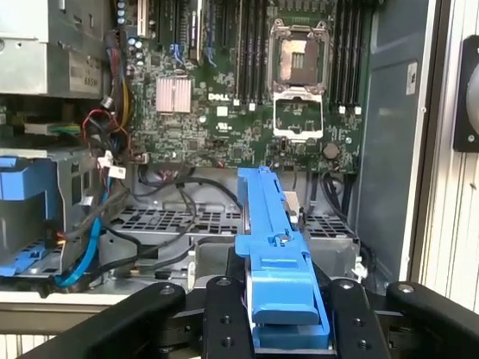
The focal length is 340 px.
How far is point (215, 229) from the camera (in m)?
0.402
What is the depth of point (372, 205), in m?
0.417
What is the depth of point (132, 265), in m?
0.376
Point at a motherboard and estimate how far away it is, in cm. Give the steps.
Position in the image: (247, 35)
Edges: (125, 48), (367, 59)
Size in pixels = sqrt((367 - 125)^2 + (59 - 48)^2) = 242 px
Physical size: about 31.1 cm
Distance from the camera = focal length * physical size / size in pixels = 340 * 31.1 / 242 = 43.7 cm
